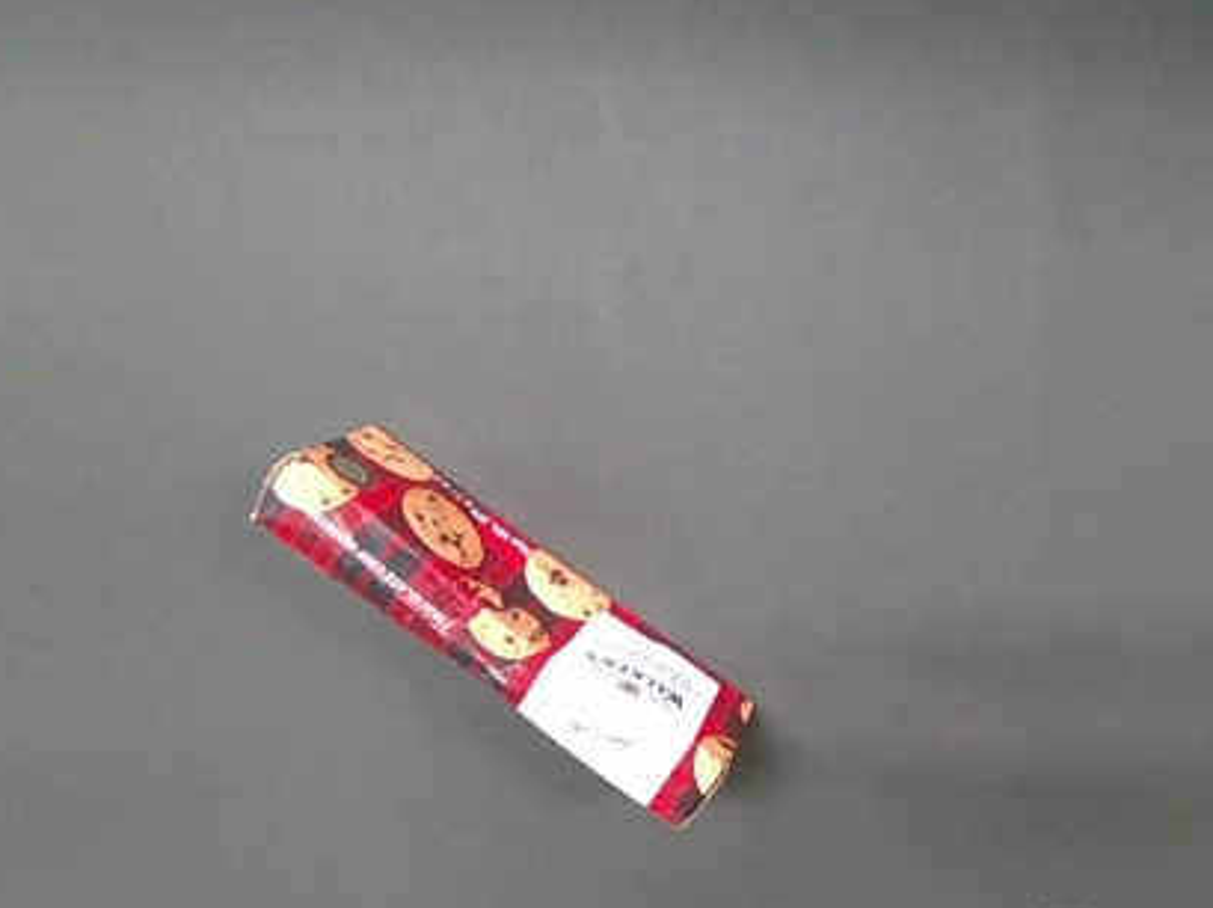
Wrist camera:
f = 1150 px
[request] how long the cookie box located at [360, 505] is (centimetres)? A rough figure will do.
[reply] roughly 24 cm
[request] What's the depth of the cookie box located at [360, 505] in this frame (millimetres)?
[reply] roughly 489 mm
